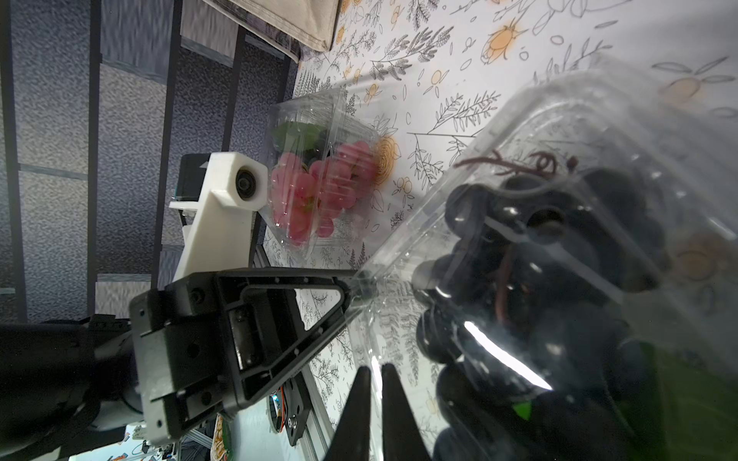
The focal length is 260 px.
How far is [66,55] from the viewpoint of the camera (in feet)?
1.239

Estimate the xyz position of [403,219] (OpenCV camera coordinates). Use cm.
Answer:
(2.5, -0.9, 20.3)

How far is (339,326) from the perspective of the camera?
0.135 meters

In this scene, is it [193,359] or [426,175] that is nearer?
[193,359]

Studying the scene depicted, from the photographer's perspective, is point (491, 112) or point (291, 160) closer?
point (491, 112)

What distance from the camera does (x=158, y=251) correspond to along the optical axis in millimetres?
523

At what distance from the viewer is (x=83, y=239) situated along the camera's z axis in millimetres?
458

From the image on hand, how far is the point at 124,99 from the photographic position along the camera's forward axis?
42.4 cm

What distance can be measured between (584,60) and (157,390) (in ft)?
0.757

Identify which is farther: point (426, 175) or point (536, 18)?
point (426, 175)

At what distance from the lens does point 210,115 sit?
488 mm

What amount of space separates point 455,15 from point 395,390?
22.2 centimetres

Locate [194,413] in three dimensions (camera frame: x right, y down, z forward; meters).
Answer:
(-0.076, 0.073, 0.111)

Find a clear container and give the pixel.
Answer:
(539, 120)

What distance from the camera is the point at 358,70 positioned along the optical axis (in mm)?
291

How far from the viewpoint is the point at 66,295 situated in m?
0.473

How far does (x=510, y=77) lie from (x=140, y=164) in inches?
23.13

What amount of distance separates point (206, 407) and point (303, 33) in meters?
0.407
